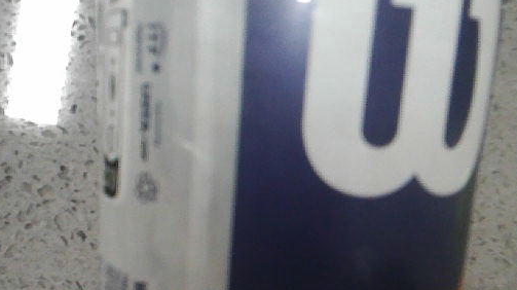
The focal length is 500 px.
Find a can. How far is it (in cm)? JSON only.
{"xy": [293, 93], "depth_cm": 6.4}
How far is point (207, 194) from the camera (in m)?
0.066
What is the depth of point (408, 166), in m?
0.071
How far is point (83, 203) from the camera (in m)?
0.158
